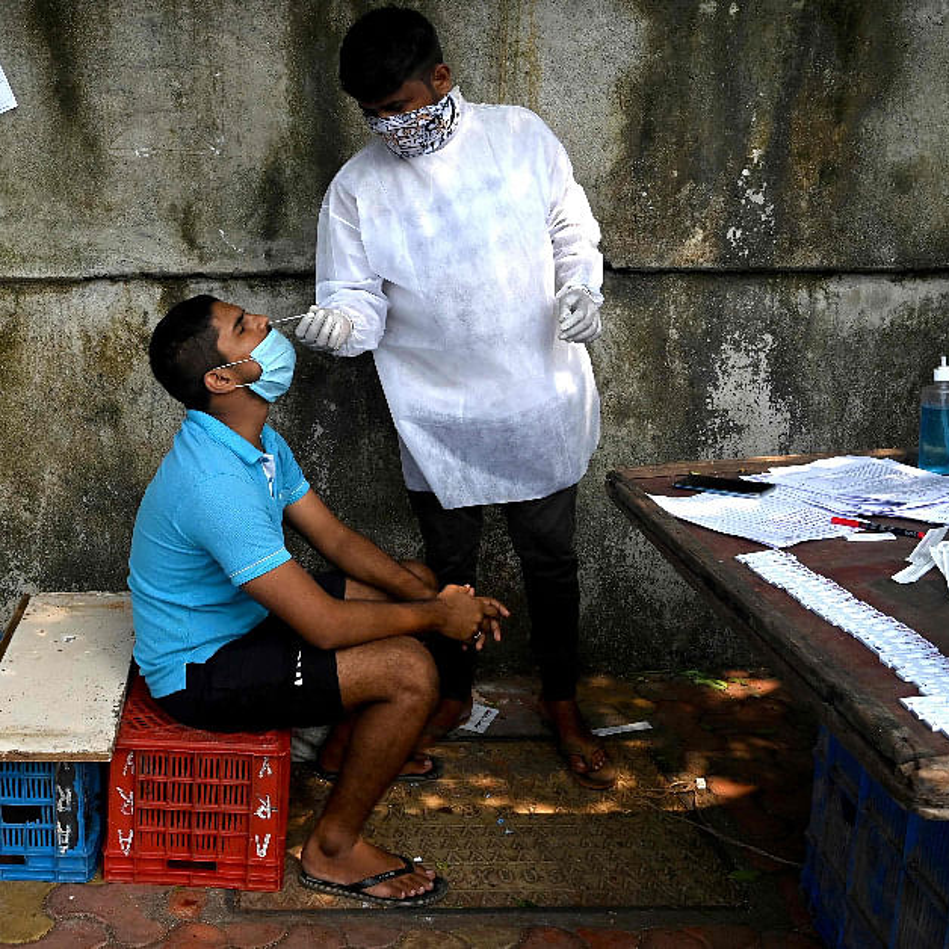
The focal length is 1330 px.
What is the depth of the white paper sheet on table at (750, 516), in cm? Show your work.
Edges: (651, 497), (851, 531)
Actual size ≈ 40.0 cm
Size in the image = √((851 − 651)² + (531 − 497)²) = 203 px
Depth = focal length × actual size / size in the image = 1330 × 40.0 / 203 = 262.1 cm
